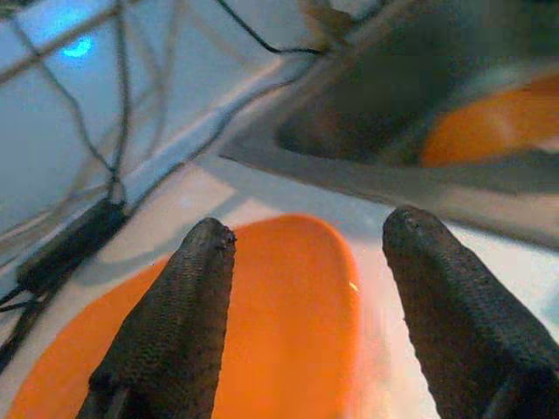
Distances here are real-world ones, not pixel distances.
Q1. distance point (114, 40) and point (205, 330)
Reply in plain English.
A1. The actual distance between point (114, 40) and point (205, 330) is close to 17.5 inches.

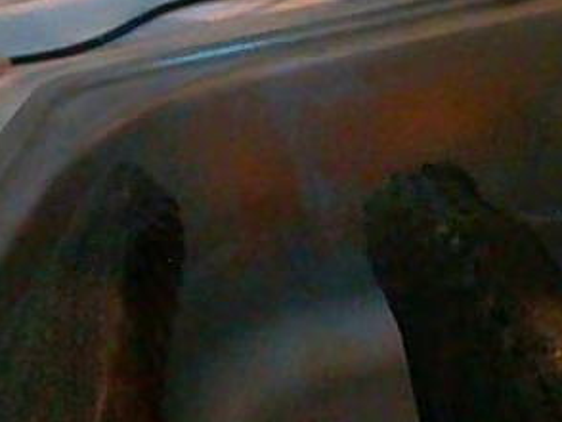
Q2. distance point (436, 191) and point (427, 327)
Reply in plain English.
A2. The actual distance between point (436, 191) and point (427, 327) is close to 0.6 inches.

